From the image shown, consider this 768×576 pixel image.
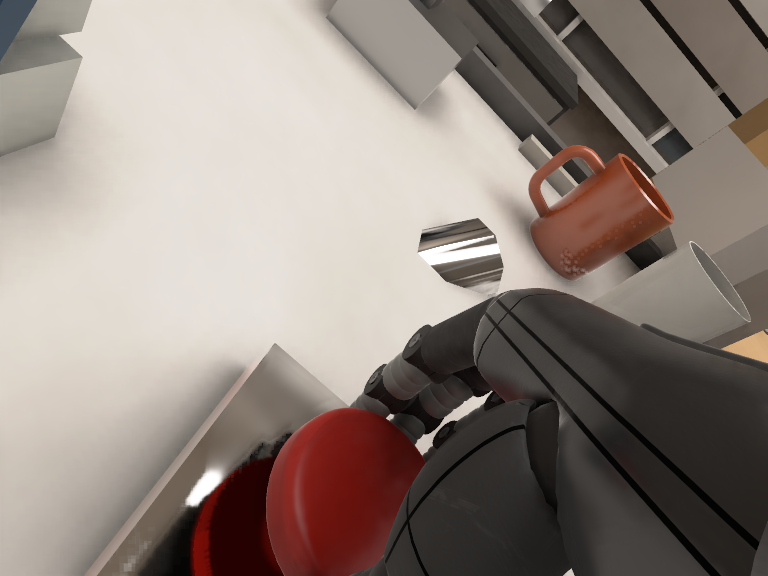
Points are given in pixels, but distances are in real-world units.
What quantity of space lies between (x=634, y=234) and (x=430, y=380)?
0.344 m

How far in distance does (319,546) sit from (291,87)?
295 mm

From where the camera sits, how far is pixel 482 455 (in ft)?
0.245

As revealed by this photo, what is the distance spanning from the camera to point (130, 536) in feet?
0.405

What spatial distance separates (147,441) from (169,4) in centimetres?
26.0

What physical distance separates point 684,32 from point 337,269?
267.9cm

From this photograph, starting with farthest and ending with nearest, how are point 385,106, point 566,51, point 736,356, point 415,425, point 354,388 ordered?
point 566,51
point 385,106
point 354,388
point 415,425
point 736,356

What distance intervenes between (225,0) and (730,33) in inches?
104.44

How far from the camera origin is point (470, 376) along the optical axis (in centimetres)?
15.4

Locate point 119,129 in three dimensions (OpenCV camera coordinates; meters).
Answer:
(-0.116, -0.070, 0.220)

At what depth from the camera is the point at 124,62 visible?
0.244 meters

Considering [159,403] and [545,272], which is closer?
[159,403]

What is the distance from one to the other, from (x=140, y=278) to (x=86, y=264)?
1.8 cm

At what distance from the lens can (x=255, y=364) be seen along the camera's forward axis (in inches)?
7.14

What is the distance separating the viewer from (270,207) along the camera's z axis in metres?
0.257

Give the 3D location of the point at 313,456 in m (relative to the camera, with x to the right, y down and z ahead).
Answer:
(-0.019, 0.045, 0.134)

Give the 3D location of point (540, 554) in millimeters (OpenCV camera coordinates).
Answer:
(22, 37, 70)

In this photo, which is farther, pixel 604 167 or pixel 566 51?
pixel 566 51

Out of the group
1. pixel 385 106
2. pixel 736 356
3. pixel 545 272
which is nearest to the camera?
pixel 736 356

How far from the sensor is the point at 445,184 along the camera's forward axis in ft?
1.359

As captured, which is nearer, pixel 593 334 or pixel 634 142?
pixel 593 334

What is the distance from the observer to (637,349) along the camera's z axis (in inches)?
2.84

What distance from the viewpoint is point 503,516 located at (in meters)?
0.071
